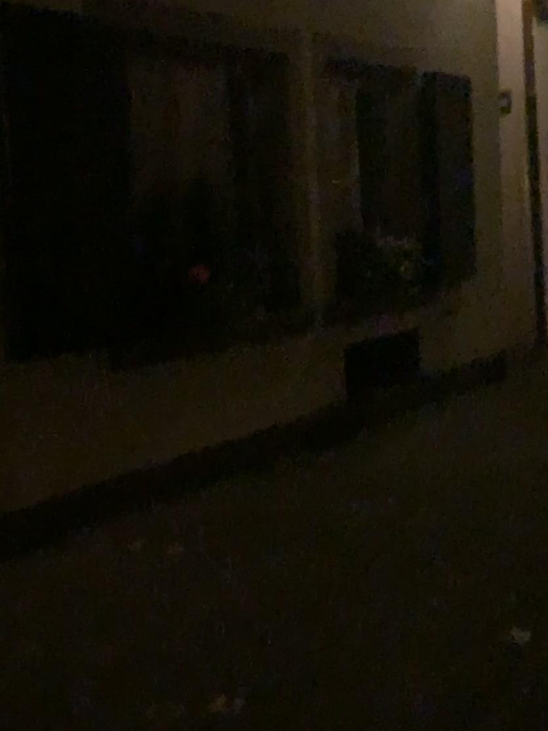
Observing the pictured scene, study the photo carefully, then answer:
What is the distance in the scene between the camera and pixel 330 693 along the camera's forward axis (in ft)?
10.8

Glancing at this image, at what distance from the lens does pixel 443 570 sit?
14.0 ft

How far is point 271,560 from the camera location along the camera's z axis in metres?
4.41

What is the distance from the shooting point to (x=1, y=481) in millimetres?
4643

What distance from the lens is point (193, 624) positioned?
3.83 metres

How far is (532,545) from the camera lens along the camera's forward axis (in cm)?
449
